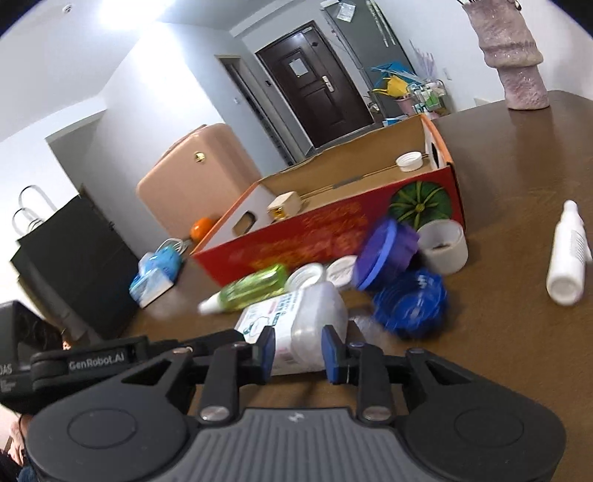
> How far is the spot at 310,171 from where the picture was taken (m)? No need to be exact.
The depth is 0.46 m.
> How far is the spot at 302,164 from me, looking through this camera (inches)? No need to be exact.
The spot at 302,164 sits about 18 in away.
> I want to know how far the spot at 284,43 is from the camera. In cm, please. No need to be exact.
351 cm from the camera.
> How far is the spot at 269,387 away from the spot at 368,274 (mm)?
About 120 mm.
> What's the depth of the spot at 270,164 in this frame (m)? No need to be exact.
I'd estimate 3.20 m.
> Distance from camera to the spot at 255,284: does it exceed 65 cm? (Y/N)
N
